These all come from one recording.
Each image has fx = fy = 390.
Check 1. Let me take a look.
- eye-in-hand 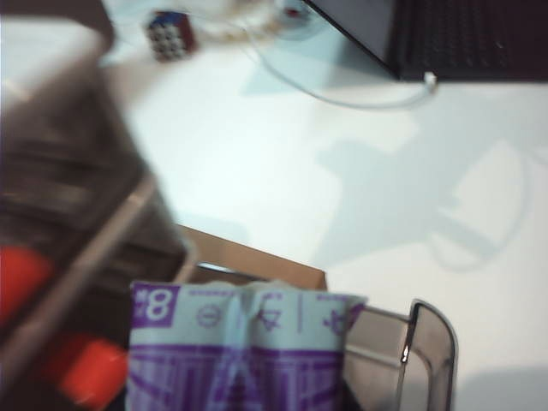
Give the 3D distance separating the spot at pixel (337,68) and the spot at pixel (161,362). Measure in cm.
54 cm
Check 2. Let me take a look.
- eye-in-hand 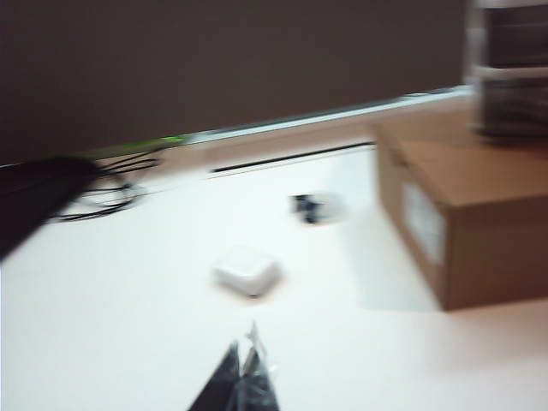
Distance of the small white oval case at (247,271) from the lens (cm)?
33 cm
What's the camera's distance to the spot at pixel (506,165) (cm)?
28 cm
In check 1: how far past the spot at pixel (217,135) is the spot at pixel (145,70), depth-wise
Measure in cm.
14 cm
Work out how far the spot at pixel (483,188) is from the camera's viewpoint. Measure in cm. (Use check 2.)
26 cm
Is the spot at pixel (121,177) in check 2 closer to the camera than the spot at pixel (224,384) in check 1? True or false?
false
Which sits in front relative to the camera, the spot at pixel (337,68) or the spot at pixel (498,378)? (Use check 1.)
the spot at pixel (498,378)
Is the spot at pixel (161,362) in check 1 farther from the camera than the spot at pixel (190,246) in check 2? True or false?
false
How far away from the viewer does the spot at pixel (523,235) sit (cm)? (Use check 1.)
32 cm
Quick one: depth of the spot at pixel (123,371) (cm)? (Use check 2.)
28 cm
